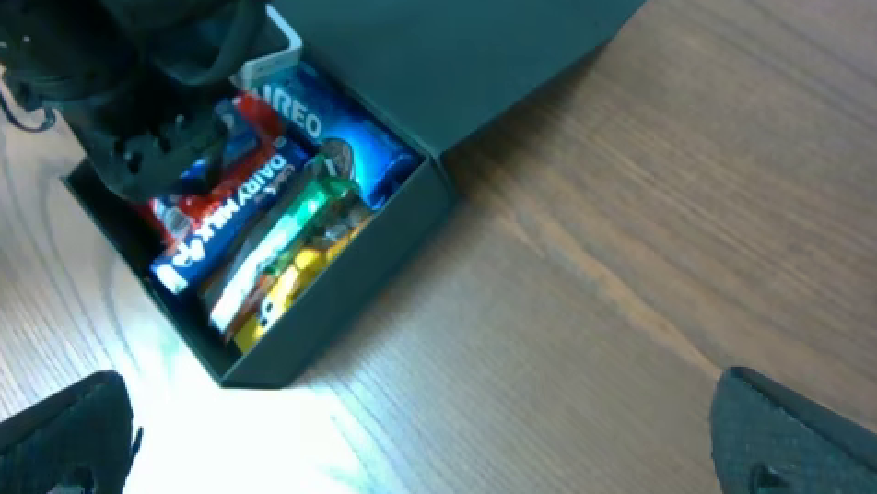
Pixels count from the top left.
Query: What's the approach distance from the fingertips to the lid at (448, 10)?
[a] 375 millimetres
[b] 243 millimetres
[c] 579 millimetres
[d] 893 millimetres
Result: a
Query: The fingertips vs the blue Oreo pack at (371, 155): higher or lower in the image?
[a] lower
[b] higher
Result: a
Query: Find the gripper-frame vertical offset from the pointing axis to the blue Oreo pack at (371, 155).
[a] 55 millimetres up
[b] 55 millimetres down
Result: b
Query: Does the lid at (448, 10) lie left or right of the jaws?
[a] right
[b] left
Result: a
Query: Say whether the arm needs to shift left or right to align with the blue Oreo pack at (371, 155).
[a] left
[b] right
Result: a
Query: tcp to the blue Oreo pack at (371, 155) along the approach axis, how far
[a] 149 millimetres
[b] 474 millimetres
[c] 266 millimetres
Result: c
